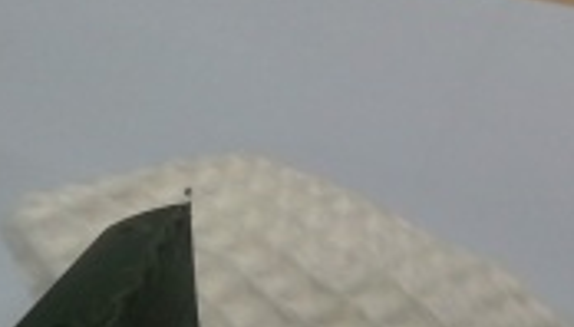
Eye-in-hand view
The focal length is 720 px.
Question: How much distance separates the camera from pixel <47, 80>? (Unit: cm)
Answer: 33.7 cm

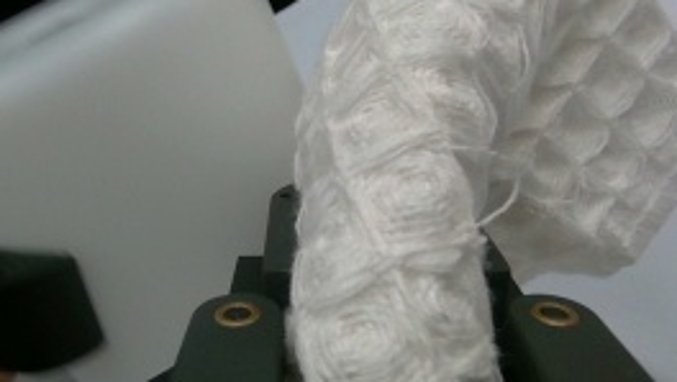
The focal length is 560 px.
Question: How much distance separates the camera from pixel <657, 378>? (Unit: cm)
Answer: 16.7 cm

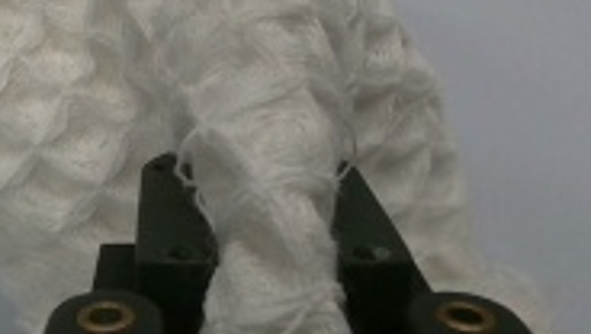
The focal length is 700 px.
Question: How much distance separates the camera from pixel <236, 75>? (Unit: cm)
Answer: 8.4 cm

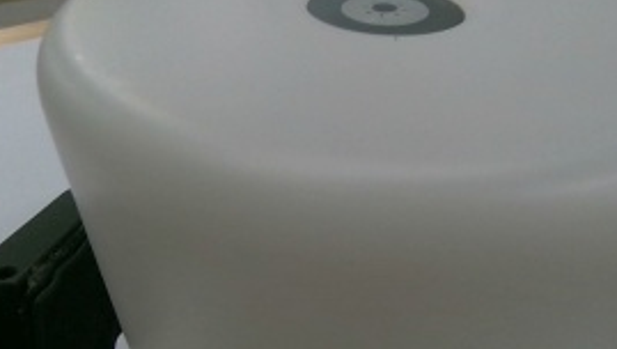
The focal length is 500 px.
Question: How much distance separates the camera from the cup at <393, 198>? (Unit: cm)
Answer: 4.1 cm

